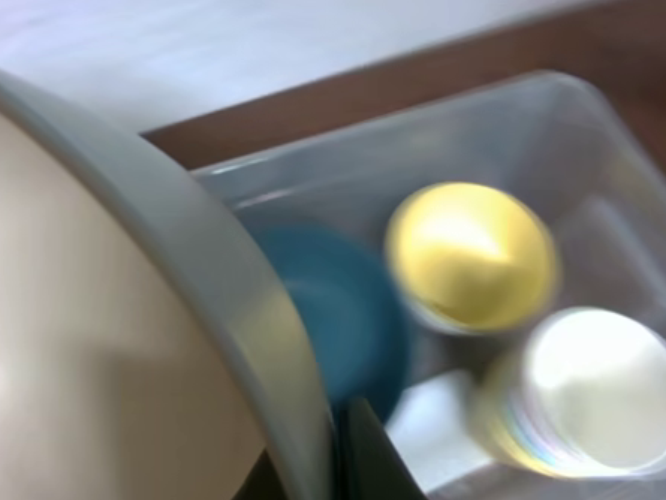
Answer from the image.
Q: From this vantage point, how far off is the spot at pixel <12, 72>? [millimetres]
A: ~364 millimetres
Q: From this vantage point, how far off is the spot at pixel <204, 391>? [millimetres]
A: ~119 millimetres
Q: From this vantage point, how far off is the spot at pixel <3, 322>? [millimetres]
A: ~127 millimetres
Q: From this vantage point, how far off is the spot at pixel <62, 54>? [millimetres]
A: ~369 millimetres
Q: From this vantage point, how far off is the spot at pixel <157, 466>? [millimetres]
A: ~125 millimetres
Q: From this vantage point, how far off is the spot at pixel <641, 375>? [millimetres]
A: ~246 millimetres
